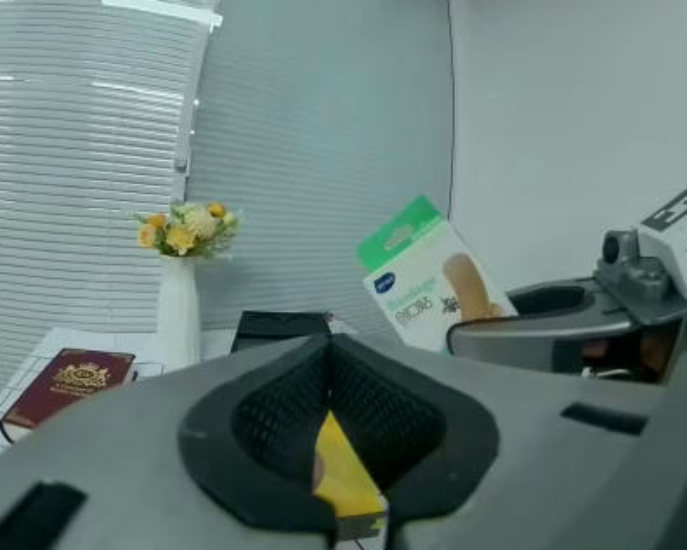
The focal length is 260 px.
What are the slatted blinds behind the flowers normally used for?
blocking light and giving privacy

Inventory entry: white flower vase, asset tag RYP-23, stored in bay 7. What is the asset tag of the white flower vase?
RYP-23

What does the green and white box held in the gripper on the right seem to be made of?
thin cardboard

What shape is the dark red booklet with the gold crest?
rectangular

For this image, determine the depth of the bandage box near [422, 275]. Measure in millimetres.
163

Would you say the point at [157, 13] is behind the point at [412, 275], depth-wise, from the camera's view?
Yes.

